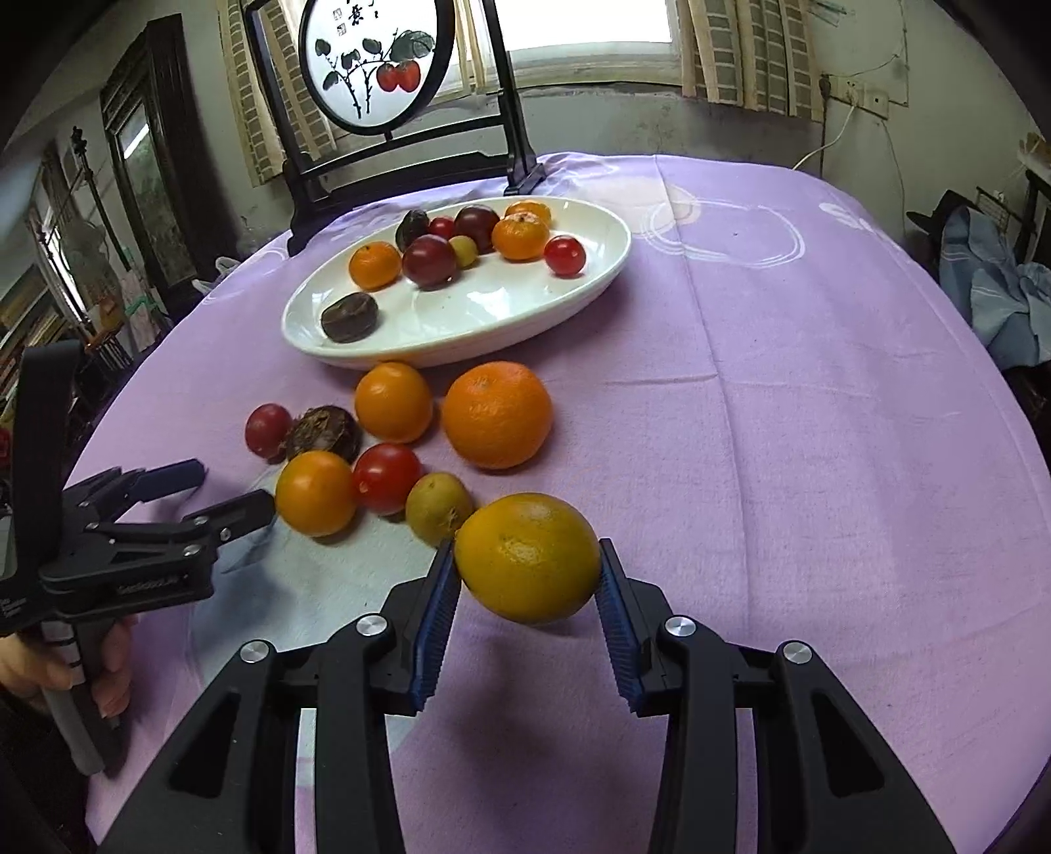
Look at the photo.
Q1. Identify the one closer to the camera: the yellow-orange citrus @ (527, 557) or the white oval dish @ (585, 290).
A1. It's the yellow-orange citrus.

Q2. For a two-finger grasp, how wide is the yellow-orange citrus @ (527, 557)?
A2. Something like 3.8 centimetres.

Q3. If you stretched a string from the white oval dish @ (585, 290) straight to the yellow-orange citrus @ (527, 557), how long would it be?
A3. That's roughly 14.5 centimetres.

